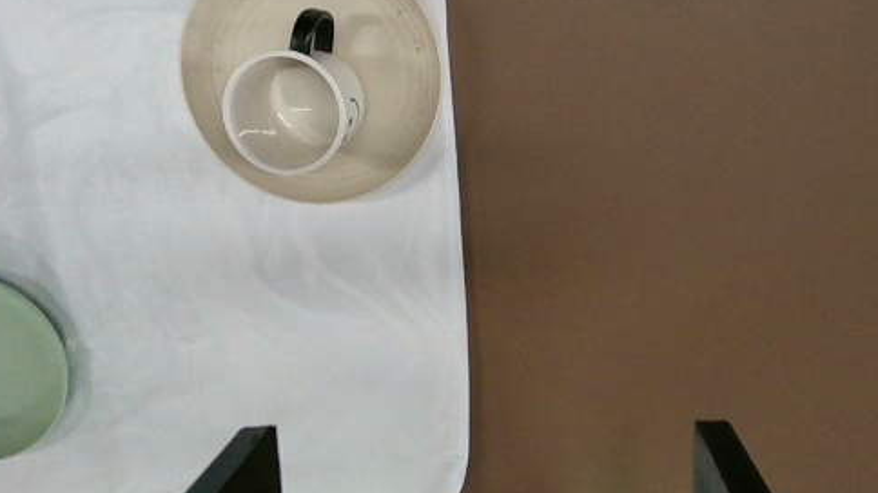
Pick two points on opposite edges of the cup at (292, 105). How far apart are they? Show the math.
Real span ≈ 10.7 cm
Edge pixels: (238, 152), (343, 62)
Apparent span = √((343 − 238)² + (152 − 62)²) = 138 px
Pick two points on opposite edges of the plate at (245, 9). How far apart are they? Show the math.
Real span ≈ 22.3 cm
Edge pixels: (182, 70), (439, 70)
Apparent span = 439 − 182 = 257 px
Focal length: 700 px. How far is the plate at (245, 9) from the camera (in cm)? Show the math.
Distance = focal length × real span / apparent span = 700 × 22.3 / 257 = 60.7 cm
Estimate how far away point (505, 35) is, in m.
0.61
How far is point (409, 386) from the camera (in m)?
0.68
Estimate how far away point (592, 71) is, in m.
0.61
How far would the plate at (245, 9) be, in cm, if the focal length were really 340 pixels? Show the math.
Distance = focal length × real span / apparent span = 340 × 22.3 / 257 = 29.5 cm
